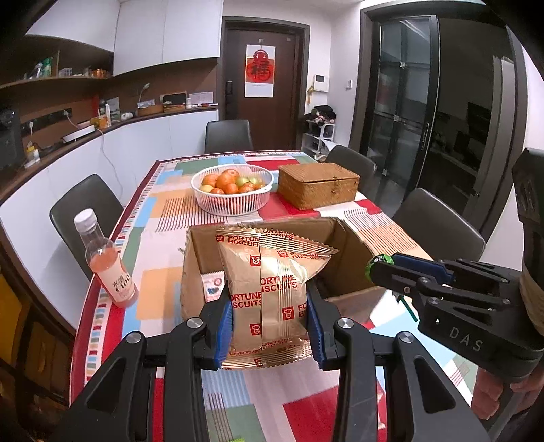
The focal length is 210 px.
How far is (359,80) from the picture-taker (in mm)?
1435

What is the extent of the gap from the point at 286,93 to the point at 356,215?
2166 mm

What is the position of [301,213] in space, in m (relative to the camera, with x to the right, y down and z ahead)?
(0.094, -0.052, 0.612)

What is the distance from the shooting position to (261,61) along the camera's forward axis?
5.866ft

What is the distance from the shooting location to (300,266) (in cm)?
10.7

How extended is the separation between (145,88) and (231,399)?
7.813 ft

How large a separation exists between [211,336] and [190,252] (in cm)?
20.3

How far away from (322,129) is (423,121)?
1.13 metres

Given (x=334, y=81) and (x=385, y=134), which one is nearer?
(x=385, y=134)

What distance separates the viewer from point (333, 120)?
2004 millimetres

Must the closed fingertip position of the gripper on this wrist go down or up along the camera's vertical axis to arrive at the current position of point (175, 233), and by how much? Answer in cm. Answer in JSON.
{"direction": "up", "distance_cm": 3.0}

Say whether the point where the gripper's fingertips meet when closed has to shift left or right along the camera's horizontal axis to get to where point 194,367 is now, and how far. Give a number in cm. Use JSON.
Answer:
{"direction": "left", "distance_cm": 2.5}

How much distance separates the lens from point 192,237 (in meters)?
0.28

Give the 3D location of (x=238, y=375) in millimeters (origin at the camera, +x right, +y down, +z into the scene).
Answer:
(-46, 209, 251)

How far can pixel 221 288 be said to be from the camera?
0.31 meters

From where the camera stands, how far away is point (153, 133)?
1.56 m

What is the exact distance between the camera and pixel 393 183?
155.0 cm

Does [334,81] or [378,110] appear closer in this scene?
[378,110]

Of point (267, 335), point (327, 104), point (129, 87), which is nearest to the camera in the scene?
point (267, 335)

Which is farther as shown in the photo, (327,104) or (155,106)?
(327,104)

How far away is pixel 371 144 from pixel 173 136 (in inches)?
73.67

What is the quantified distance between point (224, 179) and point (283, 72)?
2150 millimetres

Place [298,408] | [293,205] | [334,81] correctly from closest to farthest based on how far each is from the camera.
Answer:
[298,408] → [293,205] → [334,81]

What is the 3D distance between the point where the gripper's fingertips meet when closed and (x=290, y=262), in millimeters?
33

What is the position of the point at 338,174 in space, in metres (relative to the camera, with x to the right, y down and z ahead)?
(0.232, -0.192, 0.657)

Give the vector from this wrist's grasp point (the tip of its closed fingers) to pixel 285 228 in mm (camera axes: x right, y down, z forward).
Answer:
(24, -38, 180)

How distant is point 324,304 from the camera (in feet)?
0.31
